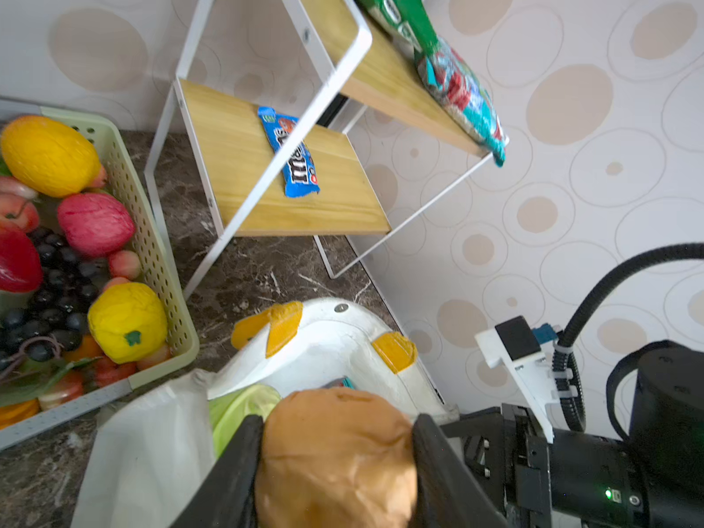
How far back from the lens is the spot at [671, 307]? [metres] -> 0.466 m
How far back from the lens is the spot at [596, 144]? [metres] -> 0.466 m
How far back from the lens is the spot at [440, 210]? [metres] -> 0.625 m
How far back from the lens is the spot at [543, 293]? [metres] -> 0.557 m
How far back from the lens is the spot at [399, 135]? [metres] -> 0.636 m
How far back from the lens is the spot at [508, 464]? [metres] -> 0.226 m
